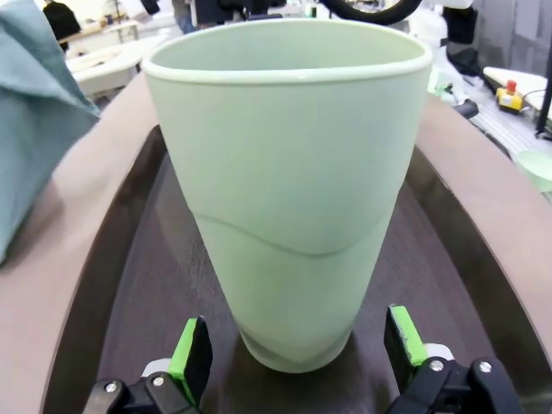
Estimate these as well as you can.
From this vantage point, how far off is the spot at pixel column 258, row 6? 24.0 centimetres
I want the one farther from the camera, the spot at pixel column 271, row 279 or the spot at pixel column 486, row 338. The spot at pixel column 486, row 338
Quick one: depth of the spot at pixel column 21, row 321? 19.5 centimetres
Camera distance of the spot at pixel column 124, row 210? 26.6 centimetres
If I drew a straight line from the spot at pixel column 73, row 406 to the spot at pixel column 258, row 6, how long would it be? 31.5 centimetres
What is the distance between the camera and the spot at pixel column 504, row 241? 23.9 centimetres
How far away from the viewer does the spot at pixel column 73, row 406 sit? 13.7 centimetres
